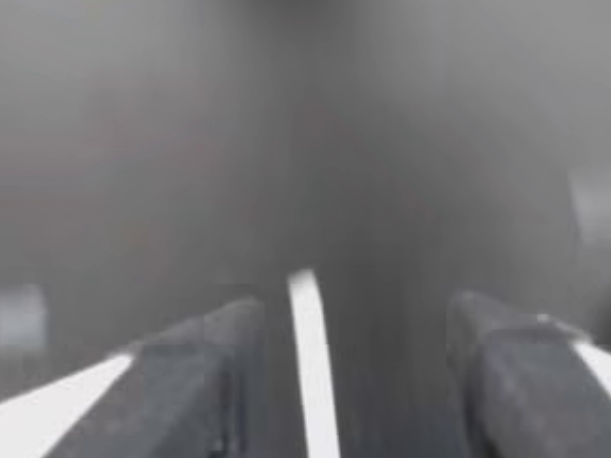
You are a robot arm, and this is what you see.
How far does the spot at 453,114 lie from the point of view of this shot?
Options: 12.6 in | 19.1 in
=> 19.1 in
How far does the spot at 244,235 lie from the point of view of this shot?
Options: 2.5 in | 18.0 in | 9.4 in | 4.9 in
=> 18.0 in
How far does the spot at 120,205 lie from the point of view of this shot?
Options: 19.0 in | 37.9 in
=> 19.0 in
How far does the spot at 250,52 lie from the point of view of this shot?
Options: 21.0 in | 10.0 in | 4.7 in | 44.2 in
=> 21.0 in
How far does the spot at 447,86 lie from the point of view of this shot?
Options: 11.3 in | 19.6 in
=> 19.6 in
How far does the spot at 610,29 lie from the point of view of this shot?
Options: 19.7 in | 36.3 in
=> 19.7 in
